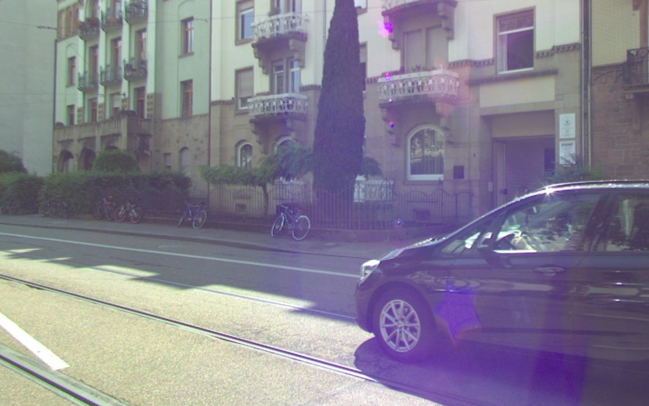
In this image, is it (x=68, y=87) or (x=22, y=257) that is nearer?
(x=22, y=257)

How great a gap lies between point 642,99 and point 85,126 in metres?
31.3

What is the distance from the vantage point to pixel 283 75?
25728 millimetres

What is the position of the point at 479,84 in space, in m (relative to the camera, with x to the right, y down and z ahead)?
(5.39, -4.00, 18.65)

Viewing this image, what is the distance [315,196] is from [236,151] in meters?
9.64

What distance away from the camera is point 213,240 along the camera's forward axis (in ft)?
55.2

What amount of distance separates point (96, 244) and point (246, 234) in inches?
167

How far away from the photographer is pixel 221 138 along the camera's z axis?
96.8 ft

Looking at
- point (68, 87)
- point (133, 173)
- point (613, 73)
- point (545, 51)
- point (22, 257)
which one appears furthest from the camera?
point (68, 87)

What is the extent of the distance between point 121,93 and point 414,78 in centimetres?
2303

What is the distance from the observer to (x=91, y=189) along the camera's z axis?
26099 millimetres

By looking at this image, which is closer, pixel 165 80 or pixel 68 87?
pixel 165 80

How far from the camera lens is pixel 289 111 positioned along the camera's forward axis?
25.2m

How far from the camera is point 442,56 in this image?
19.9 meters

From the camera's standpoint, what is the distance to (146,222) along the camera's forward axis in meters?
22.7

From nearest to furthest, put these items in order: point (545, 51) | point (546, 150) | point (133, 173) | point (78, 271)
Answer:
point (78, 271) → point (545, 51) → point (546, 150) → point (133, 173)

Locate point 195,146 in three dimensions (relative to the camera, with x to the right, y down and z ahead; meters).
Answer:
(-6.89, -3.01, 31.19)

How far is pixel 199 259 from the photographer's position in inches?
502

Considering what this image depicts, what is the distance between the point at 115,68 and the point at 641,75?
32.4 meters

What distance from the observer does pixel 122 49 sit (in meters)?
35.9

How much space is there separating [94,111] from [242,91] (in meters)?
16.7

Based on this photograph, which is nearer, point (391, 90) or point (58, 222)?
point (391, 90)

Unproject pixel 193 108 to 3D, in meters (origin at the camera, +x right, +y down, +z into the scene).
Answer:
(-7.15, -5.10, 31.51)
